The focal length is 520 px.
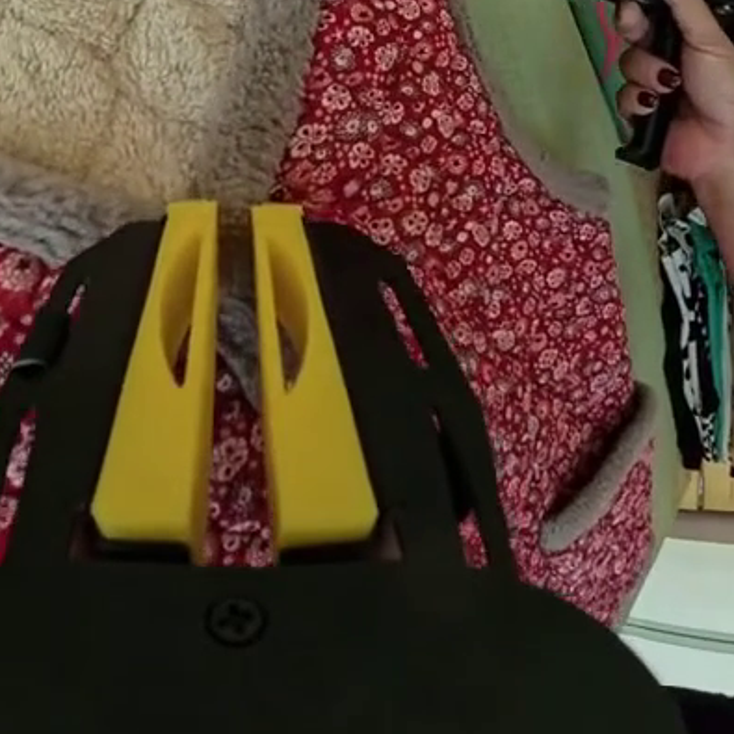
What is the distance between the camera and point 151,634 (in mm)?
51

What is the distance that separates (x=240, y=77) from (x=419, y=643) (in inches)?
6.48

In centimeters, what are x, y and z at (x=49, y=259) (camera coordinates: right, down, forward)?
(-8.0, -2.4, 11.4)

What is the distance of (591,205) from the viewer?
307 millimetres

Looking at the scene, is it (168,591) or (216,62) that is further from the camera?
(216,62)

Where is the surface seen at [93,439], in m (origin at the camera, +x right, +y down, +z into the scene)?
(-0.039, 0.012, 0.070)

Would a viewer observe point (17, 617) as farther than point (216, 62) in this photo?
No

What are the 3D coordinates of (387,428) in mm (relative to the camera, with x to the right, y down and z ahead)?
(3, 9, 82)

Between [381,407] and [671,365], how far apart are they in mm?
633

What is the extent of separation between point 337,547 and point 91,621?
3.3cm

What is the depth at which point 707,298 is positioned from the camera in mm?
583

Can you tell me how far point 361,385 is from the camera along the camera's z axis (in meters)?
0.086

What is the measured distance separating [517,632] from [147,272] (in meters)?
0.085

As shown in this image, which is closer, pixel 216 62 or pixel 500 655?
pixel 500 655

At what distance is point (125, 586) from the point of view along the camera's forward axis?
54 mm

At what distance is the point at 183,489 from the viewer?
0.070 meters

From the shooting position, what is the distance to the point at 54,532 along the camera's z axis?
0.200 ft

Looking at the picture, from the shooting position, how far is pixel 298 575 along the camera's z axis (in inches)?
2.33

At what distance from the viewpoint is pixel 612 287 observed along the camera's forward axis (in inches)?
12.69

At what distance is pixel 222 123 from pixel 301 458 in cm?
12.1
